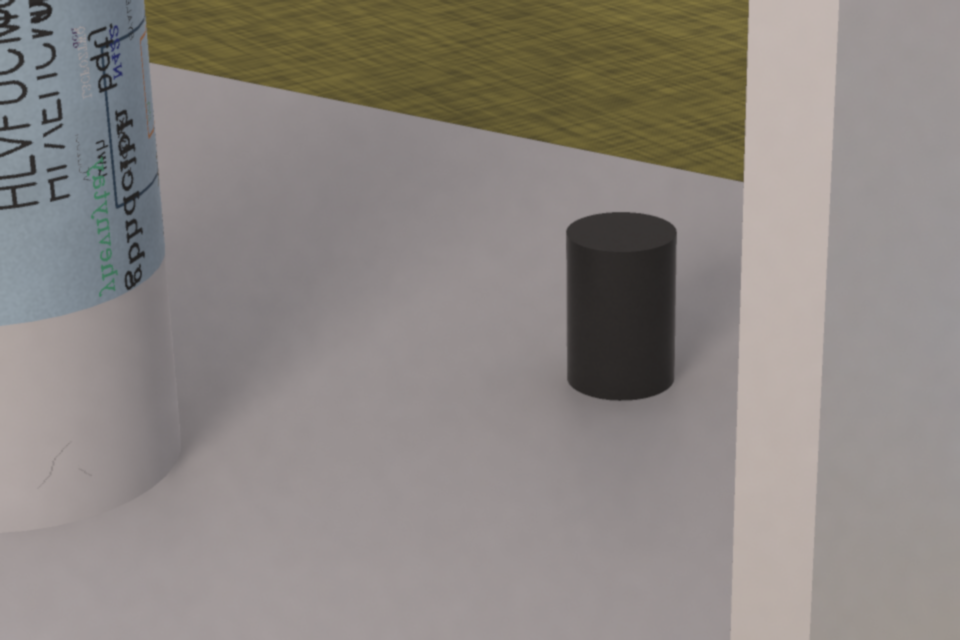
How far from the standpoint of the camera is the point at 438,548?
37.5 cm

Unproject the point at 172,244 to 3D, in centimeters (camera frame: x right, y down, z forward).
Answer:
(-7.3, -1.8, 51.1)

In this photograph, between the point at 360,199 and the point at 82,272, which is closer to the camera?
the point at 82,272

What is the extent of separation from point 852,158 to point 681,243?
1.051 feet

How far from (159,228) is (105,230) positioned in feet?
0.065

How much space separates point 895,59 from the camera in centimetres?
18.8

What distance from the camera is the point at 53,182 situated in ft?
1.188

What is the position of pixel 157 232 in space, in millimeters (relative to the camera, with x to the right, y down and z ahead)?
(-58, -16, 389)

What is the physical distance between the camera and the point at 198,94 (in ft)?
2.032

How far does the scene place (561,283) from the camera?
48.4 centimetres

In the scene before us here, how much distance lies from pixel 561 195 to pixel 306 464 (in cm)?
15.3

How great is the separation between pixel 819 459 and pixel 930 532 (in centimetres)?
3.4

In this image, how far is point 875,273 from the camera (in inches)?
7.65

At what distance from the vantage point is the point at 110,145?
369mm

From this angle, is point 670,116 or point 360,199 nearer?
point 360,199

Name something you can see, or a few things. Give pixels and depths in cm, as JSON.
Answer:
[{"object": "cylinder", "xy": [621, 305], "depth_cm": 41.9}]

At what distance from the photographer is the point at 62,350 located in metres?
0.374

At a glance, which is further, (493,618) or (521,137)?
(521,137)
